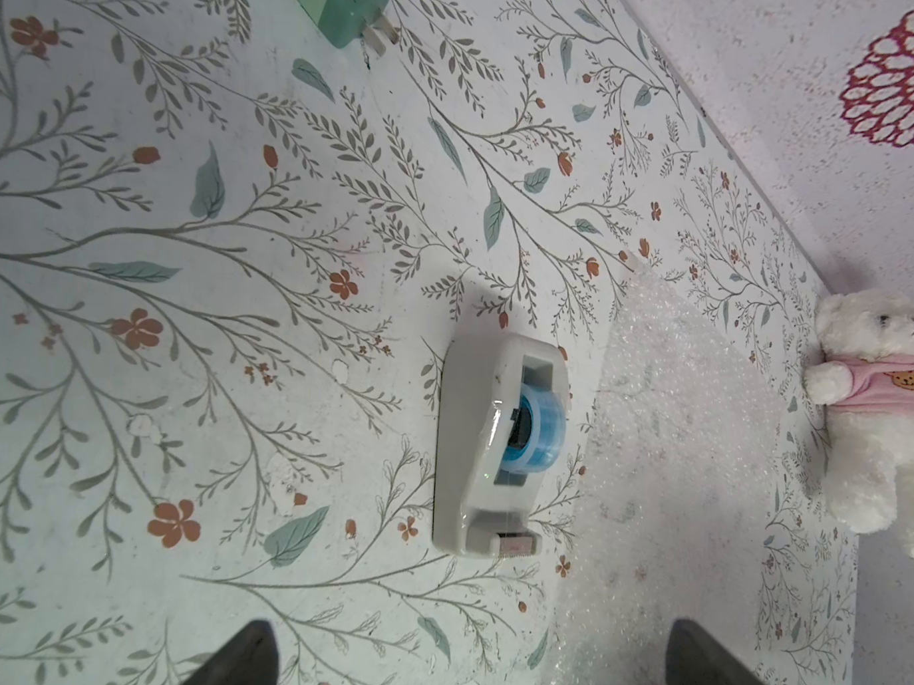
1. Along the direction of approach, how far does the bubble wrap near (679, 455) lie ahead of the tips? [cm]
It's 24.9 centimeters.
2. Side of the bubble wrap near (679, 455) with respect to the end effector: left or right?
I'm going with right.
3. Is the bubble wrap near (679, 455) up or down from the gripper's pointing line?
You'd move down.
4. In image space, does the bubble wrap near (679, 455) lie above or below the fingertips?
In the frame, the bubble wrap near (679, 455) is above the fingertips.
